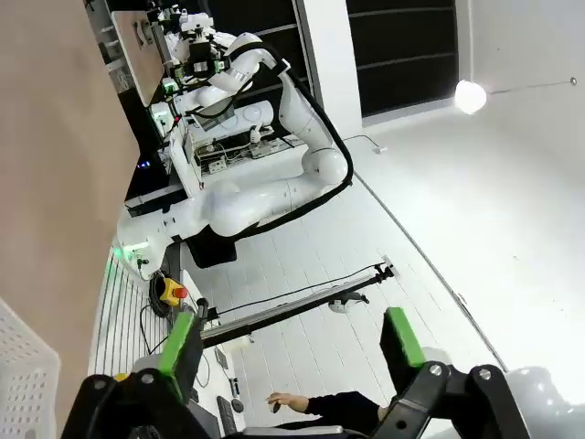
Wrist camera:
Compared with the spot at pixel (535, 64), is the spot at pixel (100, 57) farther from the camera?
A. No B. Yes
Answer: A
Camera-wise, the spot at pixel (308, 359) or the spot at pixel (148, 44), which is closer?
A. the spot at pixel (148, 44) B. the spot at pixel (308, 359)
Answer: A
Tell me whether the spot at pixel (376, 125) is closer to the camera than the spot at pixel (494, 228).
A. Yes B. No
Answer: B
What's the camera depth reading for the spot at pixel (561, 193)?
A. 3.17 meters B. 1.69 meters C. 5.97 meters D. 11.22 meters
Answer: A
What's the length of the vector from the spot at pixel (561, 193) to the spot at pixel (494, 228)?
A. 2.75 meters B. 1.30 meters C. 5.82 meters
Answer: B
Length of the straight line joining the spot at pixel (100, 57) and the spot at pixel (376, 125)?
A. 7.33 meters B. 4.84 meters
Answer: B
